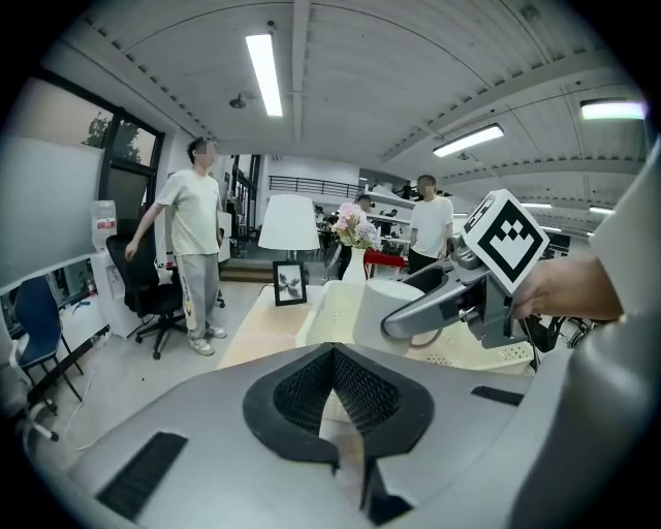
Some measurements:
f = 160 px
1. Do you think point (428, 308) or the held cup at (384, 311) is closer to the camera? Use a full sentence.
Weighing point (428, 308) against the held cup at (384, 311) for camera distance, the nearer is point (428, 308).
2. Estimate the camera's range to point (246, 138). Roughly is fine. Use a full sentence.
Looking through the camera, point (246, 138) is about 252 centimetres away.
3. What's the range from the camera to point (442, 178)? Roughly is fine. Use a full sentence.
The camera sees point (442, 178) at a depth of 334 centimetres.
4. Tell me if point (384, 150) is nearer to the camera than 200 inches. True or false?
true
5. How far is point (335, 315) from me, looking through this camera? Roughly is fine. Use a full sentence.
In camera coordinates, point (335, 315) has a depth of 39 centimetres.
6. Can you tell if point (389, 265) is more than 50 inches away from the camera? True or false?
true
